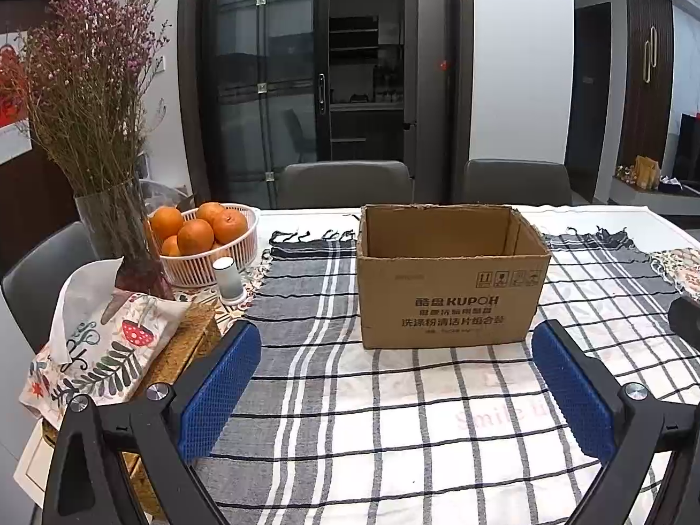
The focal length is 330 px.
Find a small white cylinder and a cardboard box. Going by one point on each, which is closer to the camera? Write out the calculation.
Small white cylinder: at (231, 291), depth ~ 49.2 cm
Cardboard box: at (442, 274), depth ~ 36.4 cm
Compare the depths: 36.4 < 49.2
Closer: cardboard box
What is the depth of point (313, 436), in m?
0.297
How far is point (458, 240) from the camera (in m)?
0.508
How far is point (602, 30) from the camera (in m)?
2.312
